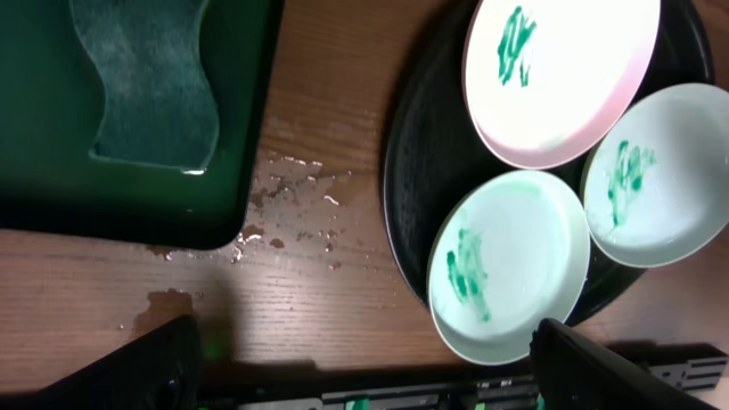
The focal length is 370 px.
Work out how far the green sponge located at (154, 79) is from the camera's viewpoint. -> 216 millimeters
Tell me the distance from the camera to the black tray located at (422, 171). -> 312 millimeters
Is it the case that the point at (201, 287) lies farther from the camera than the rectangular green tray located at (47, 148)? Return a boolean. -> True
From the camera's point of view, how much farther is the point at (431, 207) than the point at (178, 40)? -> 108 millimeters
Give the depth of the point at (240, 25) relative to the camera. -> 244 millimeters
